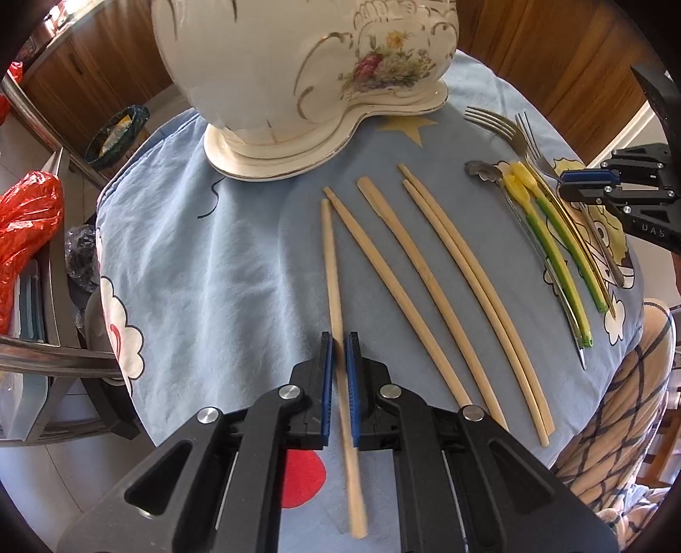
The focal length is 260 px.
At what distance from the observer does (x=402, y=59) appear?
10.0 centimetres

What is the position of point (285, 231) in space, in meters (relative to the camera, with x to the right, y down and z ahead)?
(-0.028, -0.026, 0.138)

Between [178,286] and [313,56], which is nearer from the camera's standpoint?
[313,56]

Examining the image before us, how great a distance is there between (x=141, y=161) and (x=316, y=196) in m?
0.152

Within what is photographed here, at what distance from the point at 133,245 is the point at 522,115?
1.155ft

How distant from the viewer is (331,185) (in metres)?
0.147

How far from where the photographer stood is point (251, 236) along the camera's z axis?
0.446 feet

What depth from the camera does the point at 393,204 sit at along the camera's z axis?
0.478ft

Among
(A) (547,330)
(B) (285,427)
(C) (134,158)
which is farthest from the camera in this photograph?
(C) (134,158)

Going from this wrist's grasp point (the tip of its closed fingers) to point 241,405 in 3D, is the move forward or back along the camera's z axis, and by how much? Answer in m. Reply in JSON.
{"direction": "back", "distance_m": 0.020}

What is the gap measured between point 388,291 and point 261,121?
0.104 metres

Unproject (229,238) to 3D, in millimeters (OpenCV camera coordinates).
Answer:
(-59, -22, 134)

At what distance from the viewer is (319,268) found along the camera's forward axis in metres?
0.134

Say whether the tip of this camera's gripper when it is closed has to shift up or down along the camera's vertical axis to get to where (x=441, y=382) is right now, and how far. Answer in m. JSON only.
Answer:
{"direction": "down", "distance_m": 0.018}

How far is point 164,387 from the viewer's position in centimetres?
11.5

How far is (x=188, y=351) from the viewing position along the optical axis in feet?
0.396

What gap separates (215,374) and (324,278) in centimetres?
7.5

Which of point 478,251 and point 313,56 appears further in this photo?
point 478,251

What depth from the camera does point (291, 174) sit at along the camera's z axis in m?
0.132

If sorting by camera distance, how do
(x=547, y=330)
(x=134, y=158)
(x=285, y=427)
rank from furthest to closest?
(x=134, y=158) → (x=547, y=330) → (x=285, y=427)

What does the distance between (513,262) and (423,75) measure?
4.99 inches

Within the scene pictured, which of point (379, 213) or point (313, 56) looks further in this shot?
point (379, 213)

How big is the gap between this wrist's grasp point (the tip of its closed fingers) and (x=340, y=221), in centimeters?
6.8

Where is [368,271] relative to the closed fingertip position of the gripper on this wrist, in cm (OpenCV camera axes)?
(1.6, -3.9, 0.4)

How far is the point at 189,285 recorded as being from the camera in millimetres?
129

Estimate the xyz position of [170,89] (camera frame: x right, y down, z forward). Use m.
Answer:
(-0.851, -0.972, 0.865)

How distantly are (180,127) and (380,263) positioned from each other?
193 mm
